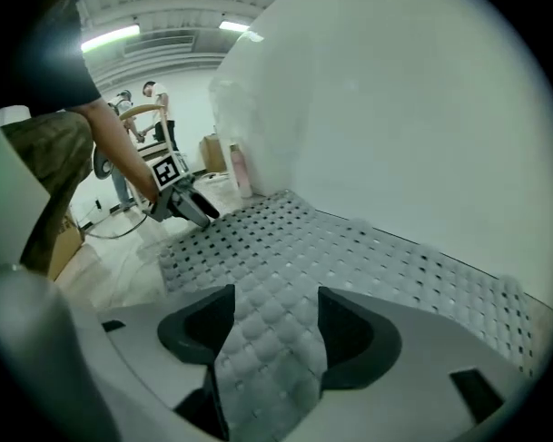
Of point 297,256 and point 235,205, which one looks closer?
point 297,256

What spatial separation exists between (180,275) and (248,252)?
111 millimetres

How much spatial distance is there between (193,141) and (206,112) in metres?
0.73

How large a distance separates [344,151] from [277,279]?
0.25 m

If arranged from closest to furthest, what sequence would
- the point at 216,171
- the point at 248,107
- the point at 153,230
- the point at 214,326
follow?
the point at 214,326 < the point at 248,107 < the point at 153,230 < the point at 216,171

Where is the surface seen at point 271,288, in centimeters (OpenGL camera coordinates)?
(-0.6, -8.9, -17.1)

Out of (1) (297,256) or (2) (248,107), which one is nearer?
(1) (297,256)

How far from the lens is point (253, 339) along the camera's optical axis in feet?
0.38

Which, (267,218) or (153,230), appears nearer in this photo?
(267,218)

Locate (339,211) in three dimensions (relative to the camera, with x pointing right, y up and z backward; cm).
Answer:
(13.9, 2.2, -28.9)

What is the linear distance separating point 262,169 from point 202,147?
279.5cm

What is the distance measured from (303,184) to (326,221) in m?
0.12

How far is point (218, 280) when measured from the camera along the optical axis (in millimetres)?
149

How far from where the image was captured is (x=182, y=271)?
0.15 meters

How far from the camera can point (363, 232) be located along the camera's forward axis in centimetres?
23.0

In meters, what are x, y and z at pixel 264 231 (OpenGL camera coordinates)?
(-0.023, -0.022, -0.269)

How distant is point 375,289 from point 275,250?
6.20 inches

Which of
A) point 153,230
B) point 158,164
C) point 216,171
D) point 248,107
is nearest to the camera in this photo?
point 158,164

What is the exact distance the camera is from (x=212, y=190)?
2.854 ft

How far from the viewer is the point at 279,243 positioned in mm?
240

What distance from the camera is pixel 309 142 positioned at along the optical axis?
26.8 cm

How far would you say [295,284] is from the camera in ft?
0.56

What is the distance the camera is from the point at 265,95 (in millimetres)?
281
